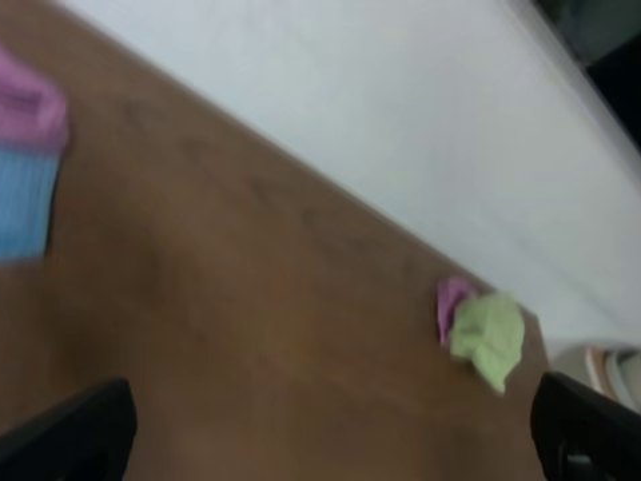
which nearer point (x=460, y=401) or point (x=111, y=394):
Point (x=111, y=394).
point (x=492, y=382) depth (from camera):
799 mm.
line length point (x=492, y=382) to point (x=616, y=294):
535 mm.
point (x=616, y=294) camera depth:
1085 mm.
